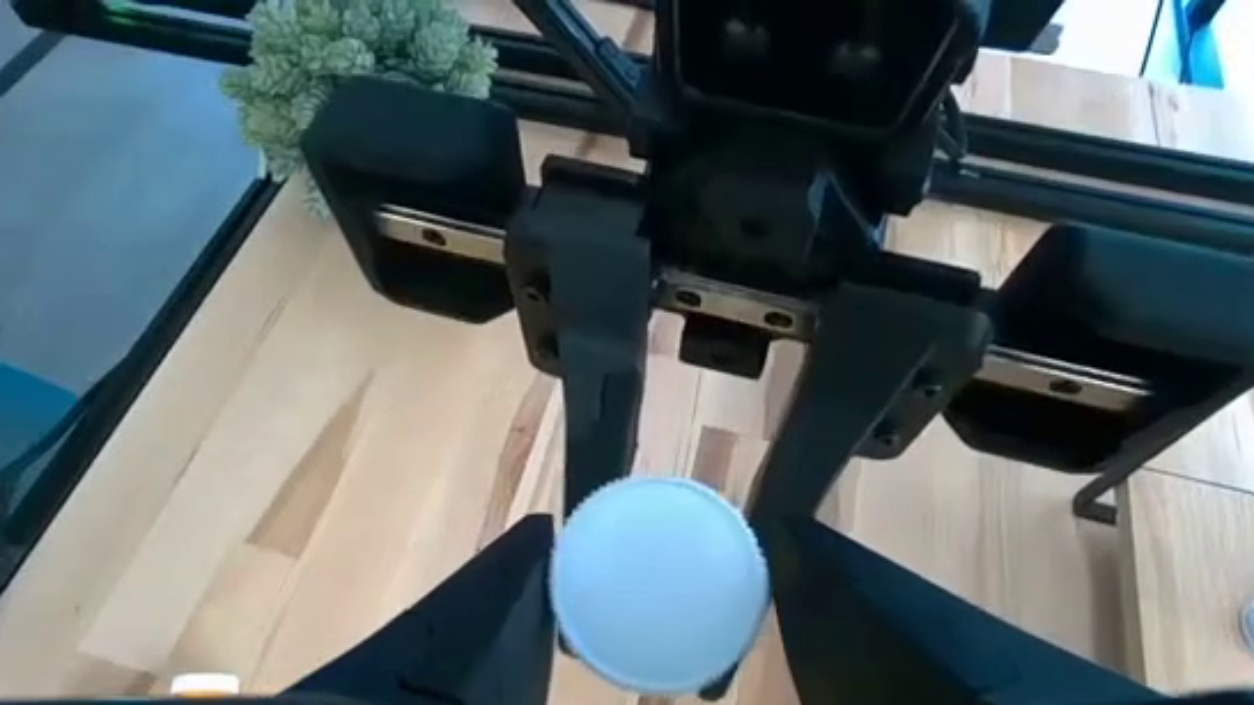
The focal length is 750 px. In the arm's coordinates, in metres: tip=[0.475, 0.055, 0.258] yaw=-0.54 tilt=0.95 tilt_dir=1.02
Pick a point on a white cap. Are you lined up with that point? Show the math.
White cap: pixel (660, 575)
Where the gripper would land if lowered straight down: (676, 540)
Gap right in the picture ≈ -0.003 m
Gap up in the picture ≈ -0.008 m
Picture right, in the arm's axes = (cos(yaw), sin(yaw)) = (cos(-0.54), sin(-0.54)) = (0.858, -0.514)
Picture up, in the arm's axes = (-sin(yaw), cos(yaw)) = (0.514, 0.858)
Move = gap right × picture right + gap up × picture up = -0.003 × (0.858, -0.514) + (-0.008) × (0.514, 0.858) = (-0.007, -0.005) m
Goal = tip + move = (0.475, 0.055) + (-0.007, -0.005) = (0.468, 0.050) m
Length of the move = √((-0.007)² + (-0.005)²) = 0.009 m
Lined up (within 0.02 m)? 0.009 < 0.02, so yes
